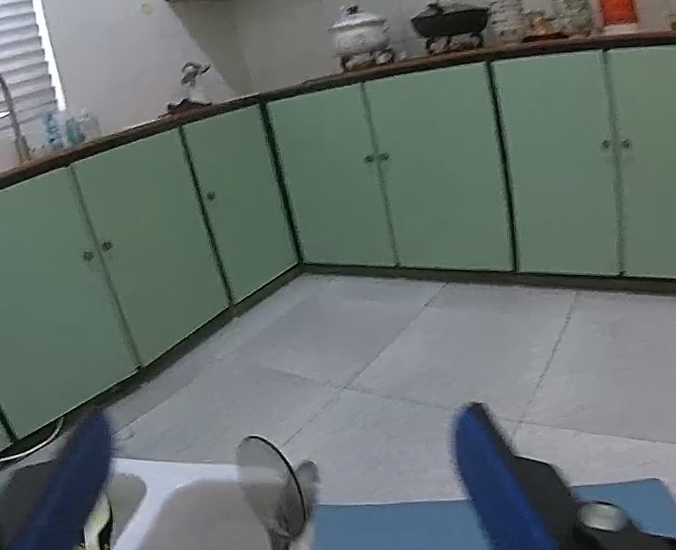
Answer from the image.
Q: From where this photo was taken, how far away is the spot at pixel (x=575, y=395)? A rough figure will do.
A: 4 feet
Q: Estimate depth: the spot at pixel (x=25, y=188). A rough figure will do.
A: 4 feet
Q: If you measured straight from the spot at pixel (x=17, y=443) to the spoon near (x=296, y=511) with a ruler, what would you get? A rough figure will do.
A: 5 feet
Q: Report the depth value at the spot at pixel (x=48, y=271). A rough figure will do.
A: 4 feet
Q: From this vantage point, how far off is the spot at pixel (x=403, y=361)? A rough figure will do.
A: 5 feet
Q: Depth estimate for the spot at pixel (x=176, y=265), please. A rough figure will do.
A: 6 feet
